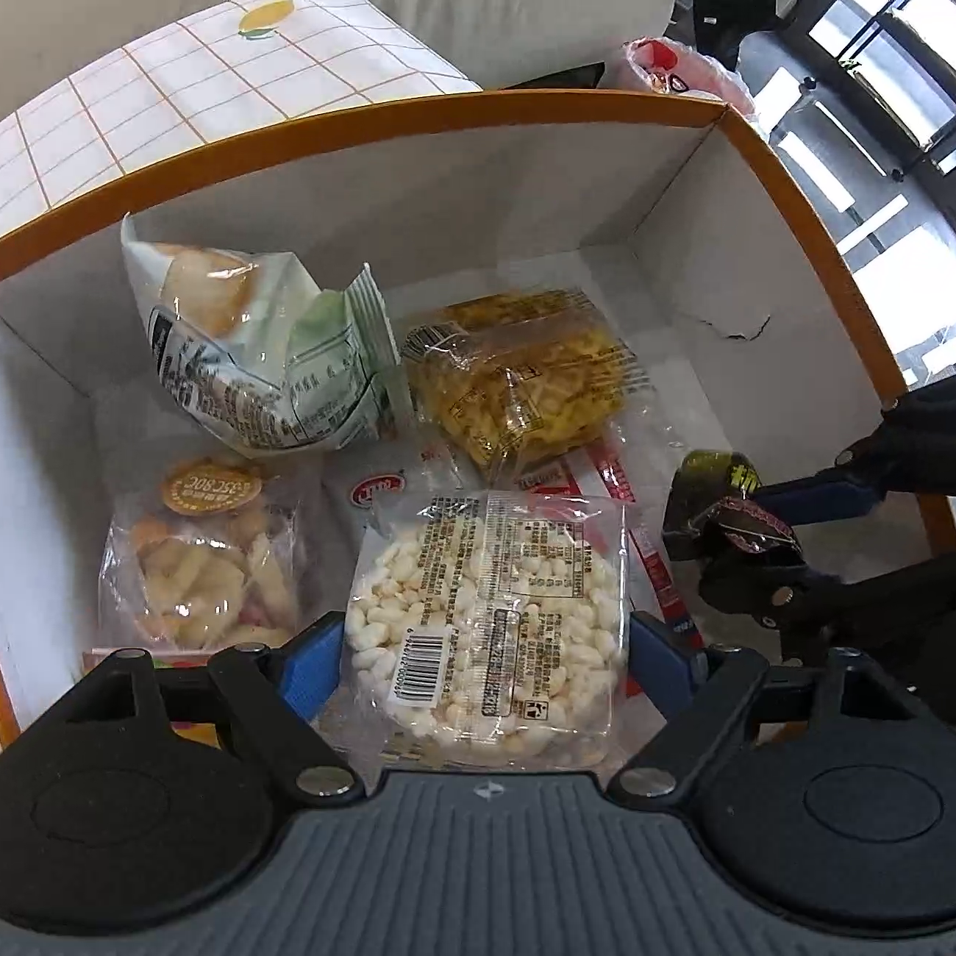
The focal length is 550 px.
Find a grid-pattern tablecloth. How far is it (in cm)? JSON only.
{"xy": [118, 118], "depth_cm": 23.5}
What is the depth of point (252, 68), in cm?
26.3
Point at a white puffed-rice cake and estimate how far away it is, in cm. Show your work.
Pixel: (486, 626)
Edge pixels: (345, 629), (624, 629)
Apparent size = 624 − 345 = 279 px
Physical size ≈ 6.9 cm
Depth = focal length × physical size / apparent size = 550 × 6.9 / 279 = 13.6 cm
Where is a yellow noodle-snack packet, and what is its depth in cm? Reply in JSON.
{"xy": [530, 376], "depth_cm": 21.0}
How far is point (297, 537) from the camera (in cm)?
15.9
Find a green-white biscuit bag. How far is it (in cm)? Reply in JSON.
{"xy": [258, 361], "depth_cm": 14.7}
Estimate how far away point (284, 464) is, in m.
0.17
